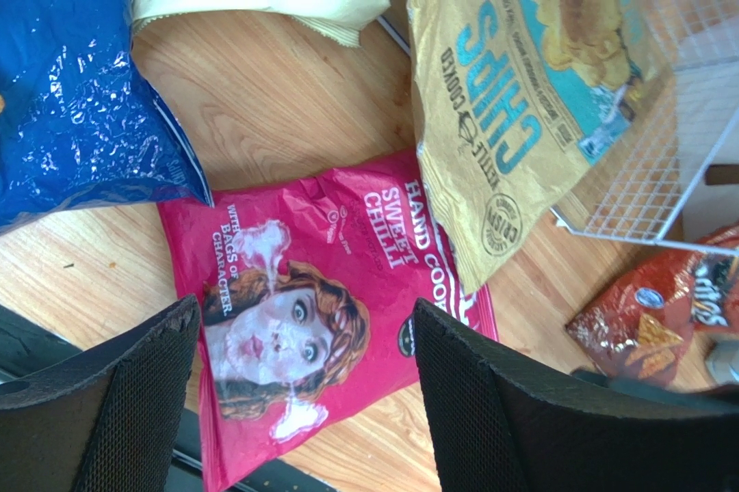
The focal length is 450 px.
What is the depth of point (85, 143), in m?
0.20
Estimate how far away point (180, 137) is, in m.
0.22
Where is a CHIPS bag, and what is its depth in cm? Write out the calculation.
Location: (308, 262)
Edge pixels: (301, 179), (352, 415)
Apparent span = sqrt((352 - 301)^2 + (415 - 179)^2) = 241 px
Physical span ≈ 16.4 cm
Distance = focal length * physical span / apparent span = 450 * 16.4 / 241 = 30.6 cm
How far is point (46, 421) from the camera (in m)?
0.06
